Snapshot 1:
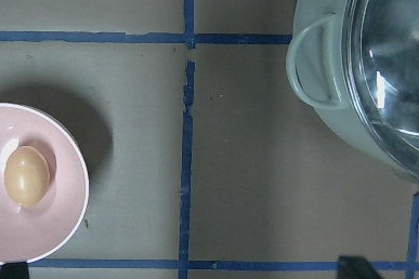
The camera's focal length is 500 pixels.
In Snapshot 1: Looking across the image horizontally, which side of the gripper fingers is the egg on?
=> left
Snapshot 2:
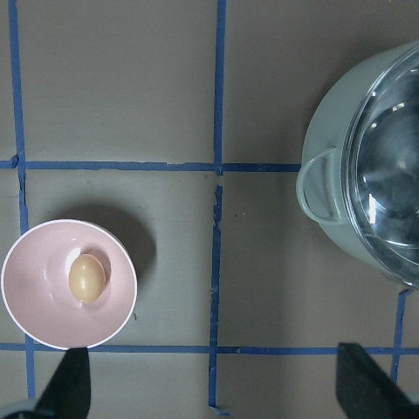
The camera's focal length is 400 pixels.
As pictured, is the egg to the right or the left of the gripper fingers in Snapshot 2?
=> left
